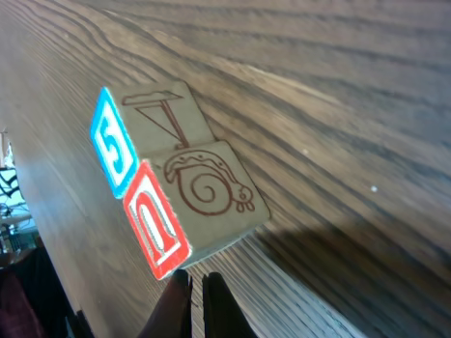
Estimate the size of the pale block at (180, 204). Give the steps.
Physical size ≈ 4.0 cm
Endpoints: (134, 228), (246, 172)
Apparent size = √((246 - 134)² + (228 - 172)²) = 125 px
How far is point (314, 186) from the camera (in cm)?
8.2
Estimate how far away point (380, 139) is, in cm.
6.6
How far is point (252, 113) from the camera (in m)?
0.093
